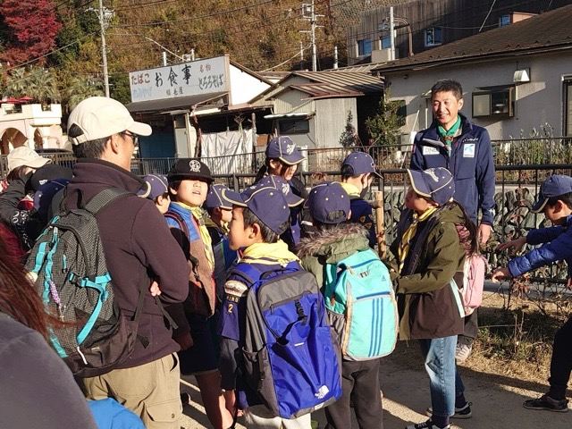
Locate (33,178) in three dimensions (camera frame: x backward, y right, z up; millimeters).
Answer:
(-3859, -1727, 248)

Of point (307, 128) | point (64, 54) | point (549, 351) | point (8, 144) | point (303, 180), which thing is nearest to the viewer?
point (549, 351)

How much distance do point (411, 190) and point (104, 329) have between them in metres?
1.87

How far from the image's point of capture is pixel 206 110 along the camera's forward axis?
25094 millimetres

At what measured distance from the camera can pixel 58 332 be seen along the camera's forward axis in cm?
203

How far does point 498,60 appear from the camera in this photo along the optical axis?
1730cm

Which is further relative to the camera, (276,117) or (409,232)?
(276,117)

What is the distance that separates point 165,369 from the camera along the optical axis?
2.44 metres

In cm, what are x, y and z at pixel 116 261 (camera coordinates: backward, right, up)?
(-221, -66, -18)

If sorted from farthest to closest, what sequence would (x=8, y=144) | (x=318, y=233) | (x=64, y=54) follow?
(x=64, y=54), (x=8, y=144), (x=318, y=233)

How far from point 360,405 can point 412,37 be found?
124 feet

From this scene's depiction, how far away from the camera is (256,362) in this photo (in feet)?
7.92

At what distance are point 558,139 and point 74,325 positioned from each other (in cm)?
1399

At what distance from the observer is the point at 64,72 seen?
43.0 meters

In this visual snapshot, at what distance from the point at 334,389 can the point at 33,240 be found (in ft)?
6.57

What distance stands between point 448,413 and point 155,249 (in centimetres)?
211

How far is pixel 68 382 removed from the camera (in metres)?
0.97

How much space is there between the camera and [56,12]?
44.4 m

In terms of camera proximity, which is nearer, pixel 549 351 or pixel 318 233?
pixel 318 233

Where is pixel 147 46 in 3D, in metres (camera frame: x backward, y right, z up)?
(-49.47, -12.11, 14.69)

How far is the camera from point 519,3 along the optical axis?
106 feet

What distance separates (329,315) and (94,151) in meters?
1.37

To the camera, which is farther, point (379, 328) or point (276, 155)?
point (276, 155)
